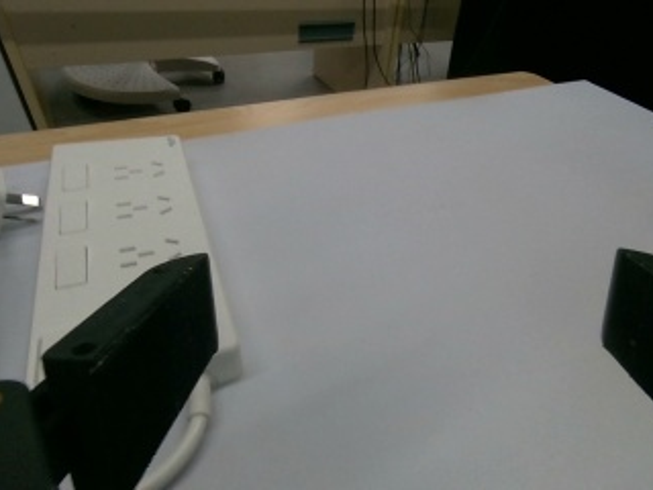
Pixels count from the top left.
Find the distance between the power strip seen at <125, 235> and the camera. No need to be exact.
The camera is 26 centimetres from the power strip seen at <125, 235>.
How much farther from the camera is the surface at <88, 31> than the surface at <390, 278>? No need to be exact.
93 centimetres.
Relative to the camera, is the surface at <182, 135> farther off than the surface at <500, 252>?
yes
